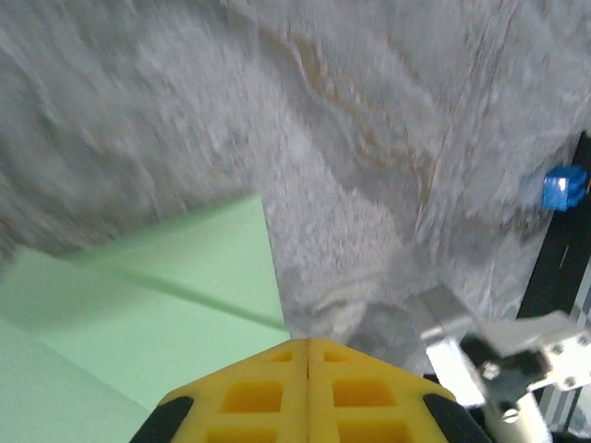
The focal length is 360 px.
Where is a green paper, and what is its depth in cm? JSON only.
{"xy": [146, 341], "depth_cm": 11.9}
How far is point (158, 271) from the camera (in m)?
0.117
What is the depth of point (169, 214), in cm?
11.6
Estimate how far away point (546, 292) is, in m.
0.349
